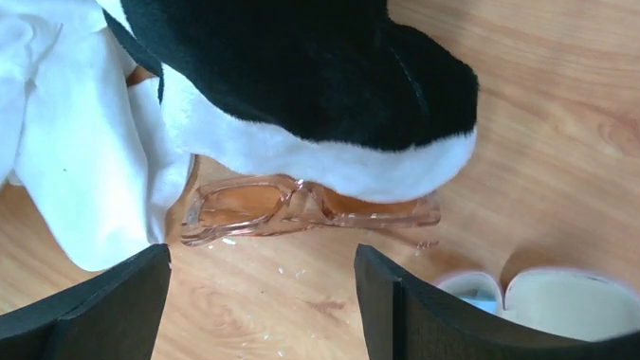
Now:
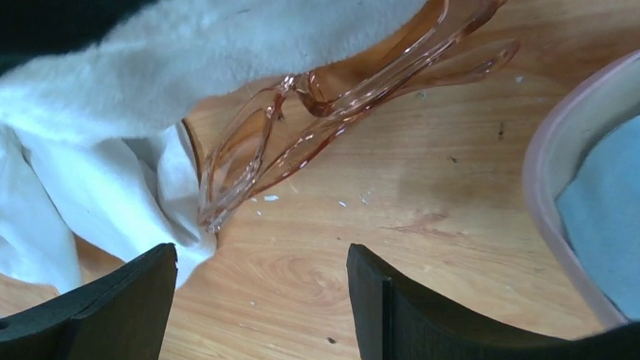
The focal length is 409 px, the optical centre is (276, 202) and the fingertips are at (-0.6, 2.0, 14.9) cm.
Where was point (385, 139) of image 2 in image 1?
[333, 247]
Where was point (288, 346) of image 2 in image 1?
[158, 359]
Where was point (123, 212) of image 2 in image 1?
[113, 193]
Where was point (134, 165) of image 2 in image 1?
[144, 163]
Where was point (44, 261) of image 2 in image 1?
out of view
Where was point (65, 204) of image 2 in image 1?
[39, 150]
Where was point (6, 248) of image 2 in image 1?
out of view
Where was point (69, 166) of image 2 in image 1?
[86, 130]
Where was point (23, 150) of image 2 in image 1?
[29, 83]
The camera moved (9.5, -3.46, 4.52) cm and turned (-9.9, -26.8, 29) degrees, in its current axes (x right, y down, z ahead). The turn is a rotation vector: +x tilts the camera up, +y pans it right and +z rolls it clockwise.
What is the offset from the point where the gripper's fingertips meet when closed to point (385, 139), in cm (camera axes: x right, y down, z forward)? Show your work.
Match in image 1: (333, 247)
Lens distortion: small
Without the rotation = (333, 247) rotated by (9.9, 26.8, -29) degrees = (551, 84)
Parallax in x = 551 - 385 = 166 px
Pixels from centre = 551 - 276 = 275 px
Depth = (focal length · move right - pixels from centre · move ahead) / parallax = (409 · 9.5 - 275 · 4.52) / 166 = (3885.5 - 1243) / 166 = 2642.5 / 166 = 15.9 cm
Right of the camera = (x - centre x) · depth / focal length = (385 - 276) · 15.9 / 409 = 4.2 cm
Down from the camera = (y - centre y) · depth / focal length = (139 - 202) · 15.9 / 409 = -2.4 cm
From the fingertips = (right, down, depth) - fingertips = (4.2, -2.4, 15.9) - (-0.6, 2.0, 14.9) = (4.8, -4.4, 1.0) cm
If I closed now, would that point be between the fingertips? no
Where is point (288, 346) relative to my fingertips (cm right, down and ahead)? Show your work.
Match in image 1: (158, 359)
Lens distortion: small
Without the rotation = (158, 359) rotated by (9.9, 26.8, -29) degrees = (418, 274)
Parallax in x = 418 - 288 = 130 px
Pixels from centre = 418 - 276 = 142 px
Depth = (focal length · move right - pixels from centre · move ahead) / parallax = (409 · 9.5 - 142 · 4.52) / 130 = (3885.5 - 641.84) / 130 = 3243.66 / 130 = 25.0 cm
Right of the camera = (x - centre x) · depth / focal length = (288 - 276) · 25.0 / 409 = 0.7 cm
Down from the camera = (y - centre y) · depth / focal length = (346 - 202) · 25.0 / 409 = 8.8 cm
From the fingertips = (right, down, depth) - fingertips = (0.7, 8.8, 25.0) - (-0.6, 2.0, 14.9) = (1.3, 6.8, 10.1) cm
If I closed now, would that point be between the fingertips? no
